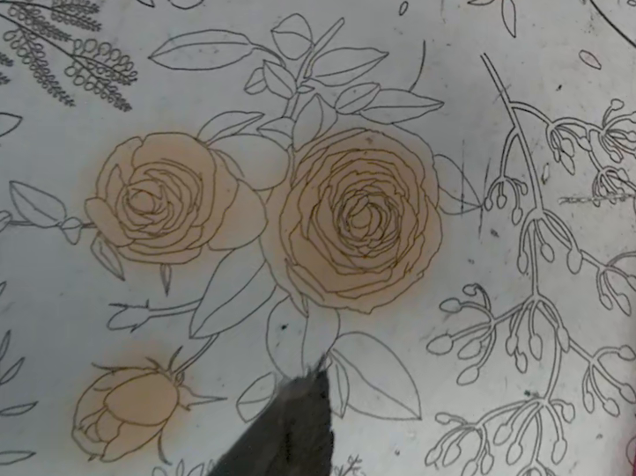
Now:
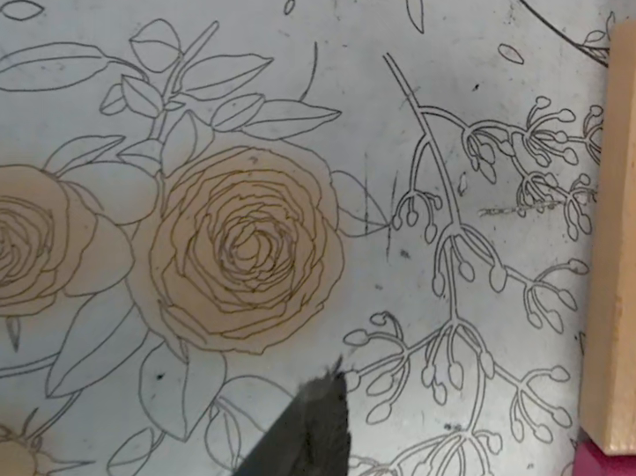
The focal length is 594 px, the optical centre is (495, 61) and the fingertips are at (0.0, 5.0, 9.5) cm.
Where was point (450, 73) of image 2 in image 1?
[537, 74]
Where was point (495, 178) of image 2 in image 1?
[574, 169]
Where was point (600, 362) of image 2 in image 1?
out of view
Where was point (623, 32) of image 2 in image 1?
out of view
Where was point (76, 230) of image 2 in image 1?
[220, 193]
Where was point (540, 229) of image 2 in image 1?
[613, 219]
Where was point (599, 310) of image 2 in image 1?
out of view
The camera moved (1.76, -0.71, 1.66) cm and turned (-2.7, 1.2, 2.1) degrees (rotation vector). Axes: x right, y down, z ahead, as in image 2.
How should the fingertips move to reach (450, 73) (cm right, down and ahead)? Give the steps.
In image 1: (537, 74)
Lens distortion: small
With the camera's turn undone = (537, 74) rotated by (2.7, -1.2, -2.1) degrees = (524, 45)
Parallax in x = 524 - 450 = 74 px
Pixels from centre = 524 - 495 = 29 px
Depth = (focal length · move right - pixels from centre · move ahead) / parallax = (594 · 1.76 - 29 · 1.66) / 74 = (1045.44 - 48.14) / 74 = 997.3 / 74 = 13.5 cm
Right of the camera = (x - centre x) · depth / focal length = (450 - 495) · 13.5 / 594 = -1.0 cm
Down from the camera = (y - centre y) · depth / focal length = (73 - 61) · 13.5 / 594 = 0.3 cm
From the fingertips = (right, down, depth) - fingertips = (-1.0, 0.3, 13.5) - (0.0, 5.0, 9.5) = (-1.0, -4.7, 4.0) cm
Would the fingertips close on that exact spot? no
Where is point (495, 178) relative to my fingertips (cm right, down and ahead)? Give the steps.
In image 1: (574, 169)
Lens distortion: small
With the camera's turn undone = (574, 169) rotated by (2.7, -1.2, -2.1) degrees = (564, 137)
Parallax in x = 564 - 495 = 69 px
Pixels from centre = 564 - 495 = 69 px
Depth = (focal length · move right - pixels from centre · move ahead) / parallax = (594 · 1.76 - 69 · 1.66) / 69 = (1045.44 - 114.54) / 69 = 930.9 / 69 = 13.5 cm
Right of the camera ≈ 0.0 cm
Down from the camera ≈ 2.5 cm
From the fingertips = (right, down, depth) - fingertips = (0.0, 2.5, 13.5) - (0.0, 5.0, 9.5) = (0.0, -2.5, 4.0) cm
Would the fingertips close on that exact spot? no
